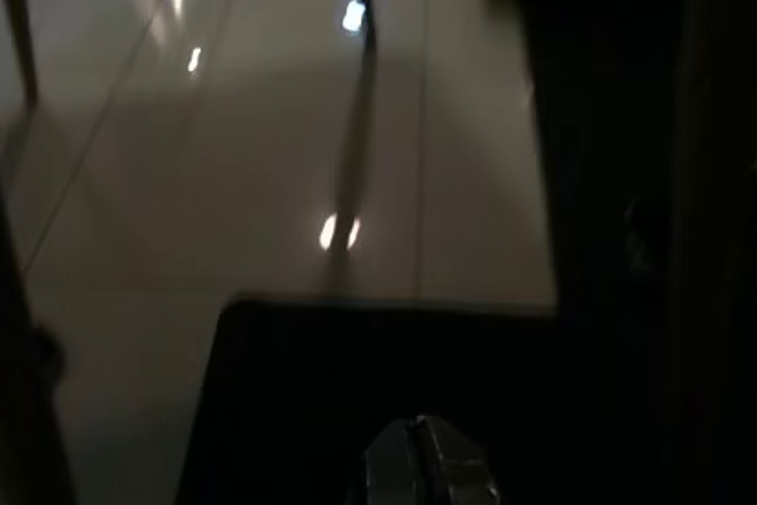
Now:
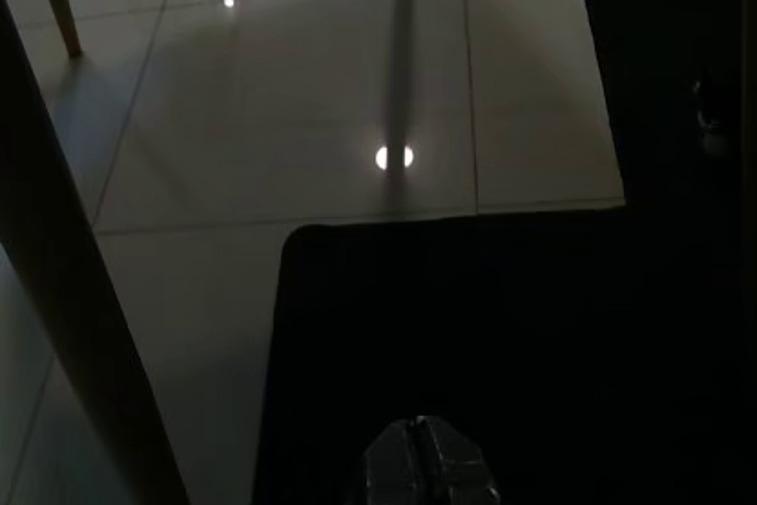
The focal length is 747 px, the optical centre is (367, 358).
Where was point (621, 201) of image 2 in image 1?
[554, 311]
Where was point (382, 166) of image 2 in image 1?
[326, 247]
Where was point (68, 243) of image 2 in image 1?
out of view
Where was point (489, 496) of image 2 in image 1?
on the gripper
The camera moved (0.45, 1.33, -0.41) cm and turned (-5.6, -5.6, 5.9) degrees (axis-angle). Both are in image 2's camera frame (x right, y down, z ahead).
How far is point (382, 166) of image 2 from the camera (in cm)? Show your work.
Same point in image 1: (326, 247)
Lens distortion: small
Corrected for the turn = (326, 247) rotated by (5.6, 5.6, -5.9) degrees = (384, 172)
Parallax in y = 172 - 166 = 6 px, too small to triangulate
Estimated depth ~ 112.4 cm
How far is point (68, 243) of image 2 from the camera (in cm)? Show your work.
Same point in image 1: out of view, so can't triangulate
Estimated depth ~ 41.0 cm
